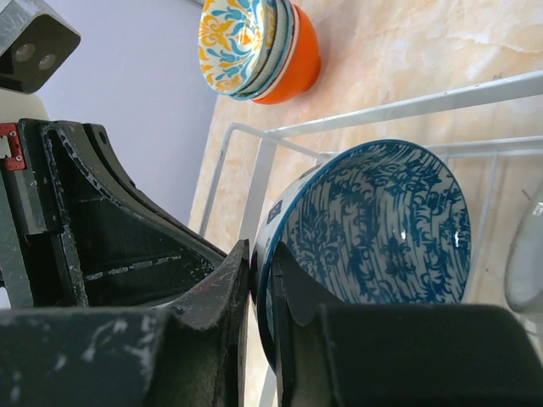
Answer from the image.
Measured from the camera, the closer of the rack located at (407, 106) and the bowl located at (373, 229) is the rack.
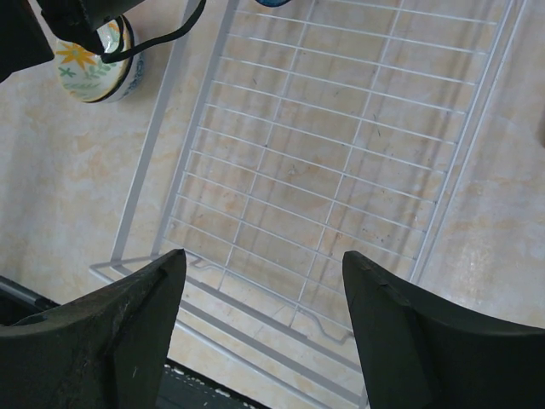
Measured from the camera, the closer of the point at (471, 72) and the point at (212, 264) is the point at (471, 72).
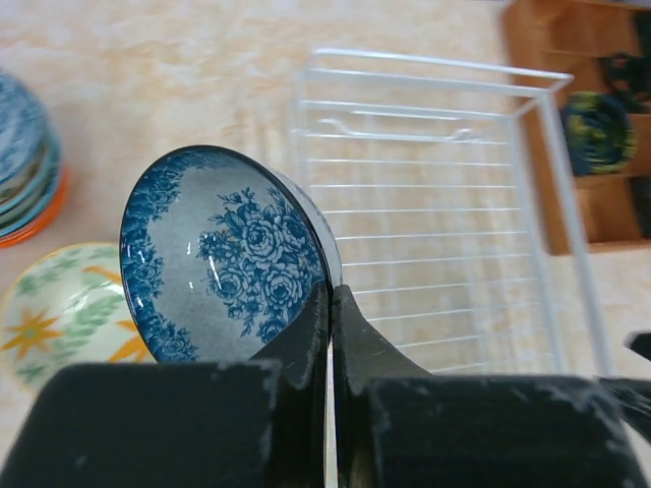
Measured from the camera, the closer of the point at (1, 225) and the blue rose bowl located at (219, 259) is the blue rose bowl located at (219, 259).
